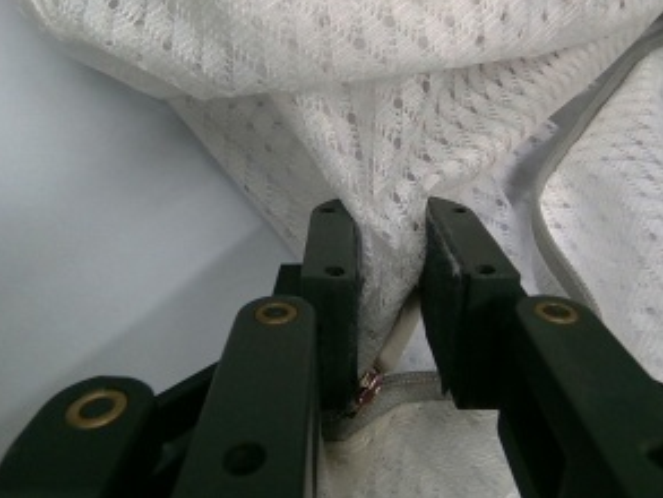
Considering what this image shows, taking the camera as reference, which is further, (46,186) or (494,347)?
(46,186)

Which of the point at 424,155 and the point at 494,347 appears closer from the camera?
the point at 494,347

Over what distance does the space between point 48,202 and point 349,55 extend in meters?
0.073

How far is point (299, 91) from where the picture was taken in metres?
0.095

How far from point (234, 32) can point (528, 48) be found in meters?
0.066

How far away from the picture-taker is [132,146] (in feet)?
0.393

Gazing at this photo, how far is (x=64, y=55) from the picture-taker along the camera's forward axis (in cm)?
12.2

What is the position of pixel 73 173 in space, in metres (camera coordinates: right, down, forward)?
(-0.058, -0.017, 0.114)

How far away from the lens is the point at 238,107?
103 mm

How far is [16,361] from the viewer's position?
0.324 ft

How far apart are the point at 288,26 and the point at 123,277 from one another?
64 mm

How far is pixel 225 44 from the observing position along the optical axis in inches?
3.66

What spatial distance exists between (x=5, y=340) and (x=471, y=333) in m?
0.089

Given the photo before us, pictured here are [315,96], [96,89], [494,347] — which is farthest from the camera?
[96,89]

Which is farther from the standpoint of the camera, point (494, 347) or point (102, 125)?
point (102, 125)

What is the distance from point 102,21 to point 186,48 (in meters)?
0.016

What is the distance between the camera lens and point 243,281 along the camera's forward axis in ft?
0.381

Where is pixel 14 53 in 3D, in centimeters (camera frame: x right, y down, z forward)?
(-7.5, -4.7, 11.9)

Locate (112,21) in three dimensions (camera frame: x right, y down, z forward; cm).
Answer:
(-4.1, -4.3, 9.3)

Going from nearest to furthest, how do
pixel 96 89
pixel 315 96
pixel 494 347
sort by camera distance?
pixel 494 347 → pixel 315 96 → pixel 96 89

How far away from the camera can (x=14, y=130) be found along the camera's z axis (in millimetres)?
113

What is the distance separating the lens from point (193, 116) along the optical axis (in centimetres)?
11.5
